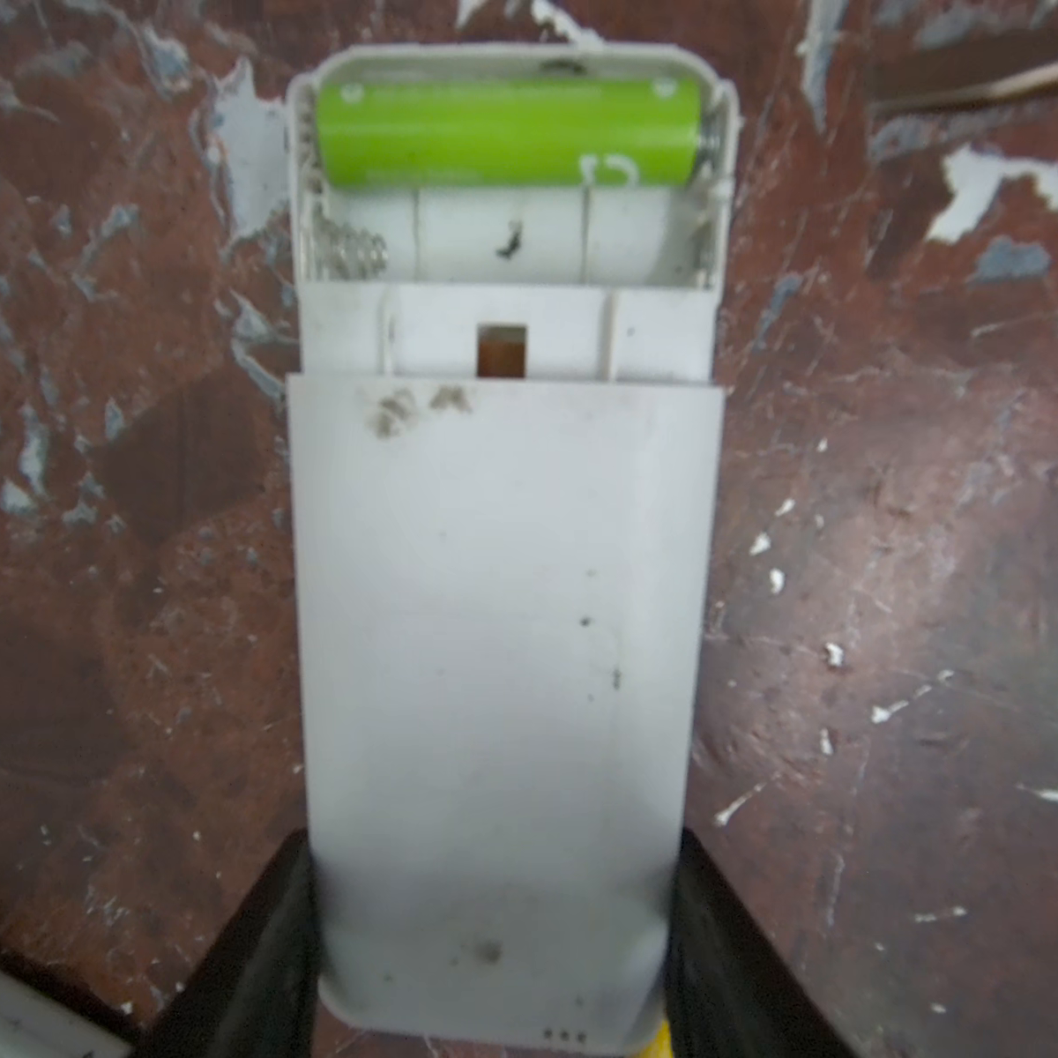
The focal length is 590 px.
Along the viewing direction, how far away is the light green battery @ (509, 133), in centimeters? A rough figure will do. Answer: 7 cm
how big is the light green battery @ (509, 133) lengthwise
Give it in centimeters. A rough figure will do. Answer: 4 cm
